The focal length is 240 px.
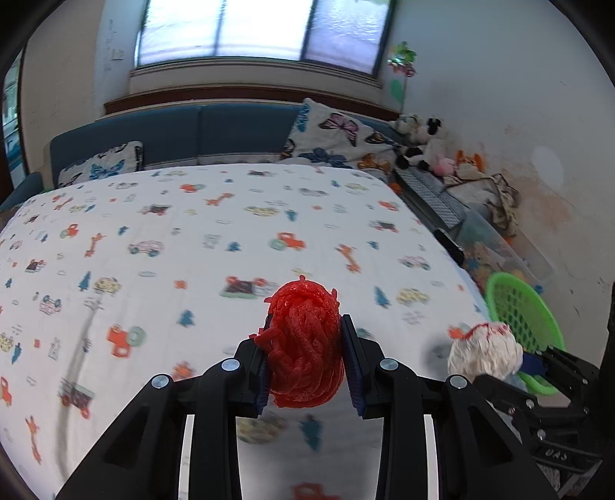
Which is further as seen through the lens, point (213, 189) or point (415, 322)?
point (213, 189)

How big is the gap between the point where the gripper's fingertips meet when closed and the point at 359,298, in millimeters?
141

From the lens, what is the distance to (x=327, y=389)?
10.0 cm

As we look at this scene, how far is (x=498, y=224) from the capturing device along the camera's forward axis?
0.80m

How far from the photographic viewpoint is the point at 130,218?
0.29 metres

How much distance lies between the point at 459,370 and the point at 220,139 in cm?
122.8

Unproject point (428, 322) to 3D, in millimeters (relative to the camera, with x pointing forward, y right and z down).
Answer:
(247, 143, 72)

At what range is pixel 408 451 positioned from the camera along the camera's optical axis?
40mm

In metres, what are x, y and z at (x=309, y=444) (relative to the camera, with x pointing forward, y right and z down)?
(0.142, 0.002, 0.140)

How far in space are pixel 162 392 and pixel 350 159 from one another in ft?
3.89

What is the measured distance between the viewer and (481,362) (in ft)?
0.40

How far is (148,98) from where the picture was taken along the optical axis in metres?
0.93

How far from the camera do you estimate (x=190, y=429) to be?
4.98 inches

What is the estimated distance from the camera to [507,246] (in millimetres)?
581

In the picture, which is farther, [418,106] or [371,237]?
[418,106]

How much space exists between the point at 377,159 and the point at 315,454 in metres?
1.25

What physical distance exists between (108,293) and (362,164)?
45.71 inches

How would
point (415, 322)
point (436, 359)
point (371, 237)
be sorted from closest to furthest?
point (436, 359)
point (415, 322)
point (371, 237)

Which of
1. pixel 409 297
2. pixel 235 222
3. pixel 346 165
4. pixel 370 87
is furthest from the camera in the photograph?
pixel 370 87

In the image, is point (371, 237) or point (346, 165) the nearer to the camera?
point (371, 237)

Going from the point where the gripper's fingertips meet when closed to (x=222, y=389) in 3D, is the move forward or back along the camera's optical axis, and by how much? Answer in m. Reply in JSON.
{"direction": "back", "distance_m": 0.066}

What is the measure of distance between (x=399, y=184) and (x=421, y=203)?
0.682ft

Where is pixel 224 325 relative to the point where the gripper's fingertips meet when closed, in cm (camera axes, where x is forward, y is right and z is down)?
(7.5, -7.6, 2.4)

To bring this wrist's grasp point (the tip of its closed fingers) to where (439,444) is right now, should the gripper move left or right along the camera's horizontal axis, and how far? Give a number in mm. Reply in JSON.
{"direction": "right", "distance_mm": 43}

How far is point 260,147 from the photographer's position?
1.07m

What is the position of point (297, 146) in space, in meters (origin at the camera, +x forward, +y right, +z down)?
(1.043, -0.044, -0.555)

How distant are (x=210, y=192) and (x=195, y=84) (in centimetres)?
160.6
